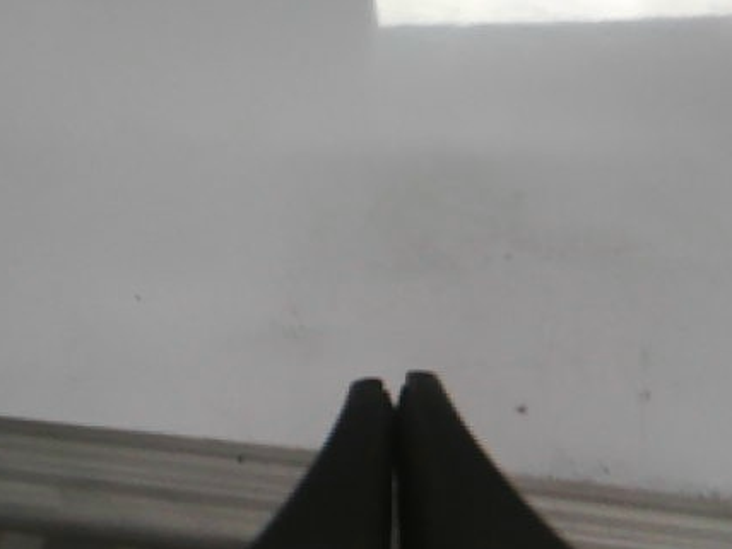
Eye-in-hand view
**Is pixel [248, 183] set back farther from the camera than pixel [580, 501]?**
Yes

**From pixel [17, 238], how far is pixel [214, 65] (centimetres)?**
6 cm

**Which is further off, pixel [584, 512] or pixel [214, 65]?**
Pixel [214, 65]

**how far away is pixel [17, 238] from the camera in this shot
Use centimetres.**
20 cm

